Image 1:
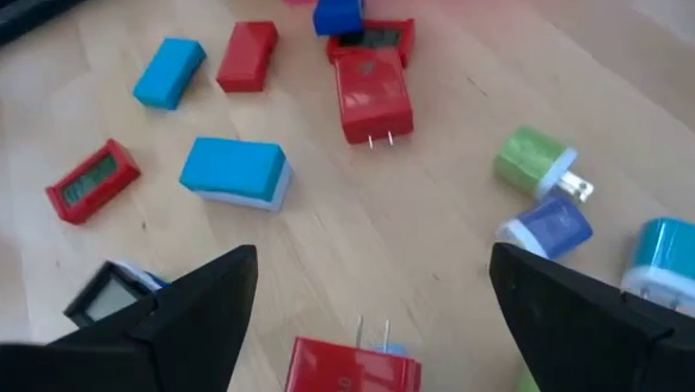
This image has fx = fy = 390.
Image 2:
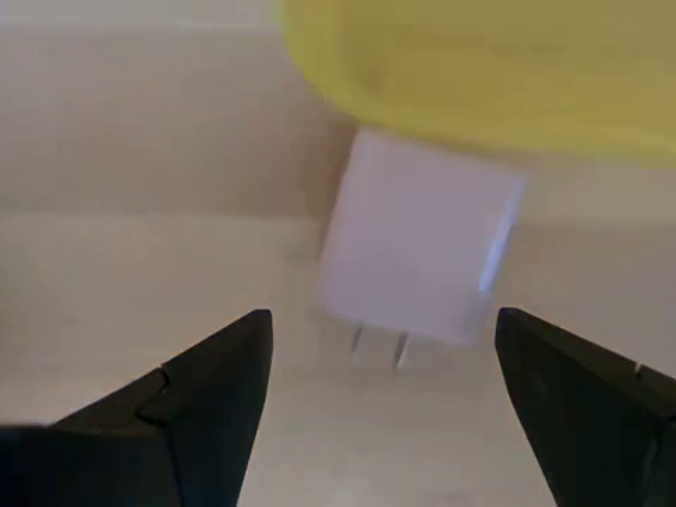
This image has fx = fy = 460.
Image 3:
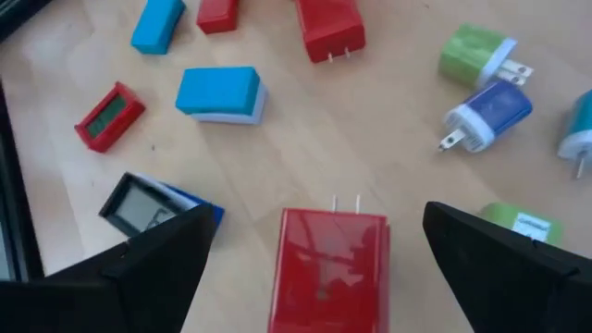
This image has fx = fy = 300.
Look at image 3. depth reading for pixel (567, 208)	170 mm
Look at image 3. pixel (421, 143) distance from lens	204 mm
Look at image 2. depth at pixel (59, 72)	117 mm
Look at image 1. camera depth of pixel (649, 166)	224 mm
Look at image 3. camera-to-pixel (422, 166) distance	199 mm
